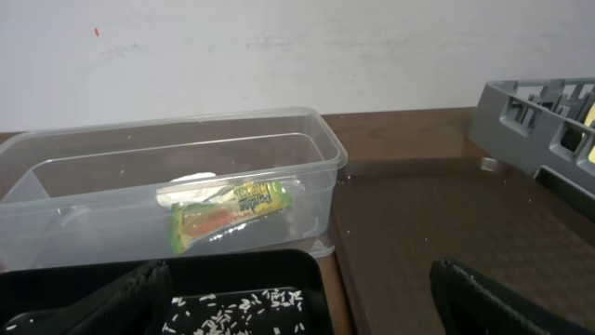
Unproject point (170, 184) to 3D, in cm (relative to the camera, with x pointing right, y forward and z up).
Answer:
(-10.1, 23.6, -1.3)

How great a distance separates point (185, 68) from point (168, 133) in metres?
0.243

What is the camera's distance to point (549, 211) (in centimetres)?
37.2

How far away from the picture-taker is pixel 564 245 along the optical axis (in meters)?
0.325

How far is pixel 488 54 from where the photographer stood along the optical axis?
62.7cm

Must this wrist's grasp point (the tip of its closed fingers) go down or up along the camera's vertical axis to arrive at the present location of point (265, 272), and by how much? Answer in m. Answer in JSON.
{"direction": "down", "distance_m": 0.058}

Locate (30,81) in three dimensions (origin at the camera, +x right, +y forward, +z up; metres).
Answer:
(-0.452, 0.502, 0.145)

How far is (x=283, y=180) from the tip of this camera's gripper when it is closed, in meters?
0.167

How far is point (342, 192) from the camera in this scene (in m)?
0.400

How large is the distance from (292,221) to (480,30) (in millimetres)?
579

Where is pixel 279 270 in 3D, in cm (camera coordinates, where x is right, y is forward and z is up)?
(-1.8, 26.6, -9.0)

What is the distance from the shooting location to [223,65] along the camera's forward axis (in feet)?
1.784

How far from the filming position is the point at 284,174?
0.839 feet

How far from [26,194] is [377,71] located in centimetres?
56.9

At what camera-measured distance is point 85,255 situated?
0.259 metres

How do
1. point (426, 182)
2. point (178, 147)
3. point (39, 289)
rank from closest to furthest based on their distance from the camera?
point (39, 289), point (178, 147), point (426, 182)

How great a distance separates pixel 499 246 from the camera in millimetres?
323

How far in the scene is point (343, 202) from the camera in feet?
1.256

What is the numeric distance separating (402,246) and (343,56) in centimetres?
39.1

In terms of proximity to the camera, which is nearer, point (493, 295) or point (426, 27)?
point (493, 295)

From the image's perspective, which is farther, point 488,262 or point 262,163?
point 262,163

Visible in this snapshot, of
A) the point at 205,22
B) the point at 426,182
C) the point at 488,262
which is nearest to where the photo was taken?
the point at 488,262

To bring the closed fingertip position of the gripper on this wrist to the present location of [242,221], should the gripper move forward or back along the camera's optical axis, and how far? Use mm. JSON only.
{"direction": "forward", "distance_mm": 183}

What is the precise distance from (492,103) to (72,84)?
2.332 ft

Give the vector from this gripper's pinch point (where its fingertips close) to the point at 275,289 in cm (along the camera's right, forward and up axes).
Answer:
(-2.1, 17.7, -7.6)

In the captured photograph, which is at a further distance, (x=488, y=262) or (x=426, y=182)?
(x=426, y=182)

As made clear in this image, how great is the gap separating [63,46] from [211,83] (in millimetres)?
235
